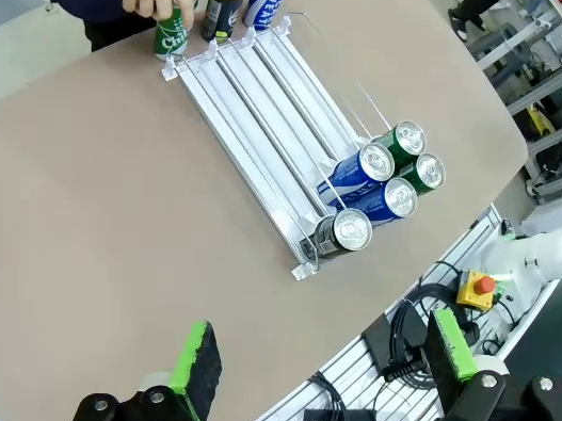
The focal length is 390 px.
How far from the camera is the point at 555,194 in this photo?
2056 millimetres

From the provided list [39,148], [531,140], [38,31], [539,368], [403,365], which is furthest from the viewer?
[531,140]

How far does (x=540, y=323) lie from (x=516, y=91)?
2314 millimetres

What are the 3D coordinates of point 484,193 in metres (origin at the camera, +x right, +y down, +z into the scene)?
(0.425, -0.037, 0.732)

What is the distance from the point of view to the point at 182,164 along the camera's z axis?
21.20 inches

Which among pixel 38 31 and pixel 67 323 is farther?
pixel 38 31

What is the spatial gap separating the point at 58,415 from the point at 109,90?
1.532ft

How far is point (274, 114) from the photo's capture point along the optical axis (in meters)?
0.600

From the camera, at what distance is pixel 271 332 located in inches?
20.59

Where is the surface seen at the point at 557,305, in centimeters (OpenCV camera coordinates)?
(75.0, 25.5, 84.0)

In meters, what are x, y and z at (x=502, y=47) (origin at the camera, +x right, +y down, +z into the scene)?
(1.357, -1.017, 1.963)

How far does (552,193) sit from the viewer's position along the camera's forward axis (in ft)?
6.767

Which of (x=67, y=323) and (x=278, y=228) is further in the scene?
(x=278, y=228)

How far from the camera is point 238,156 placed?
56.0 centimetres

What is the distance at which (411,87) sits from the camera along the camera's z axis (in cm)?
73.1

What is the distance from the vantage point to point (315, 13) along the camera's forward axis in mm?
697

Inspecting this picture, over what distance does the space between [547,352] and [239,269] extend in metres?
0.846

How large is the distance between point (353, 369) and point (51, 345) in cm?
53.9

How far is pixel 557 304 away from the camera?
2.761 feet

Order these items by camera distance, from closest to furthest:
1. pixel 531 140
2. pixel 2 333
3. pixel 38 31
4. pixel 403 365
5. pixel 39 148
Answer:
1. pixel 2 333
2. pixel 39 148
3. pixel 403 365
4. pixel 38 31
5. pixel 531 140

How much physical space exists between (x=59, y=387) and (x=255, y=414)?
0.888 feet

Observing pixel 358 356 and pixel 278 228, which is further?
pixel 358 356

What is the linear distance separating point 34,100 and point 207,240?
34.1 centimetres
